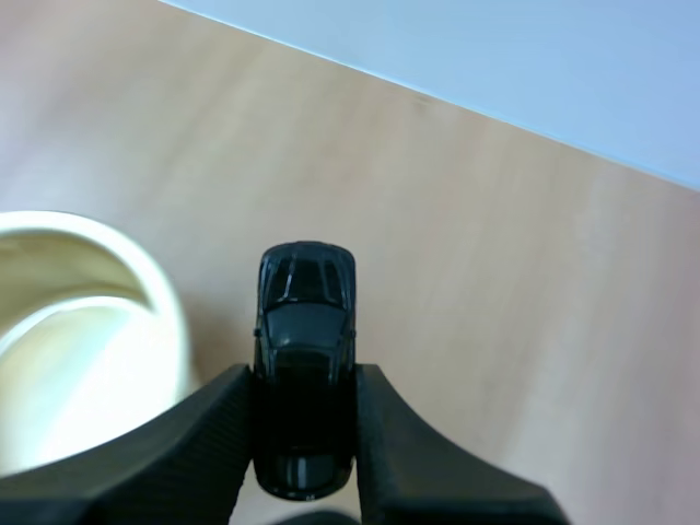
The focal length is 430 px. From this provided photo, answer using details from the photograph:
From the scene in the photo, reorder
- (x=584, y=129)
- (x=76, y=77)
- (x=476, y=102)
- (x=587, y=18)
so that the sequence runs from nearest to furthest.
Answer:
(x=587, y=18), (x=584, y=129), (x=476, y=102), (x=76, y=77)

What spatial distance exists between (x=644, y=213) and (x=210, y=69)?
333 mm

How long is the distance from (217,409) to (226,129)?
26.2 centimetres

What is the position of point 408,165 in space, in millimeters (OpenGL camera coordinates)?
(39, 71, -296)

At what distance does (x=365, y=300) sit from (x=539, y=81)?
0.178 m

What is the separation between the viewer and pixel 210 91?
0.321 m

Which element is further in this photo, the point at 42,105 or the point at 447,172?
the point at 42,105

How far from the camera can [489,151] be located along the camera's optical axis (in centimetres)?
30.1

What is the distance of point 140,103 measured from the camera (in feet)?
1.039

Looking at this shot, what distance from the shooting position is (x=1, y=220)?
19.9cm

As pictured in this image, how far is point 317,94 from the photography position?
0.320m

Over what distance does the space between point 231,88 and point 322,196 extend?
0.120 metres

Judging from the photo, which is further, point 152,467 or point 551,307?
point 551,307

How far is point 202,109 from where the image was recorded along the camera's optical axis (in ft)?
1.032

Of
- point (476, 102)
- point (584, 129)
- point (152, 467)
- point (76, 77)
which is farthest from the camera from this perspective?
point (76, 77)

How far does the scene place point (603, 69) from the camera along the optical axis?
24.4cm

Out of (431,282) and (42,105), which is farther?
(42,105)

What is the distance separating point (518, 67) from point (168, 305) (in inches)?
9.77

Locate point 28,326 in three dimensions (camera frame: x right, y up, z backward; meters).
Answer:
(-0.189, -0.035, -0.245)

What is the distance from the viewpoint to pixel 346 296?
0.374 ft

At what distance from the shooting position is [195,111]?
1.031ft

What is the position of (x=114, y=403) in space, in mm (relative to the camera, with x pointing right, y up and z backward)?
(-132, -75, -232)

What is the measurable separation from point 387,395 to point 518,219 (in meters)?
0.221
